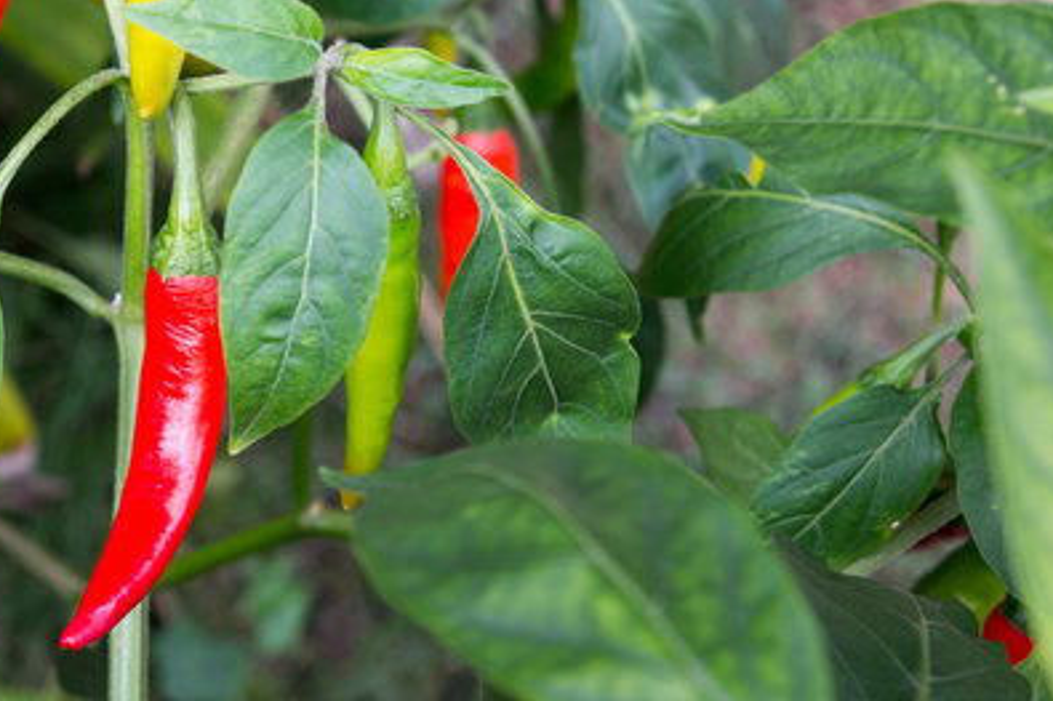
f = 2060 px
The pepper stem @ column 185, row 206 appears at a camera distance of 16.8 inches.
The red chili pepper @ column 166, row 406 appears at a camera distance of 16.8 inches.
The green chili pepper @ column 390, row 305 appears at a camera distance of 17.7 inches.
The spot at column 755, row 225 appears at a camera distance of 18.8 inches.
The broad green leaf @ column 297, row 273 appears at a camera distance of 15.5 inches.
The spot at column 523, row 318 appears at a camera distance of 16.7 inches.
